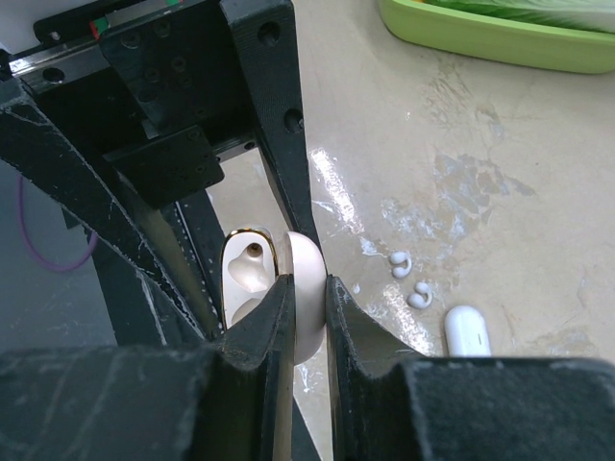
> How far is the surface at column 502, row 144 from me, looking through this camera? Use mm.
441
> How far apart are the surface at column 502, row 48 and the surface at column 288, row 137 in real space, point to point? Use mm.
408
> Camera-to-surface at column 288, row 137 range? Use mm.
145
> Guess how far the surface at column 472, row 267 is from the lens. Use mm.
405
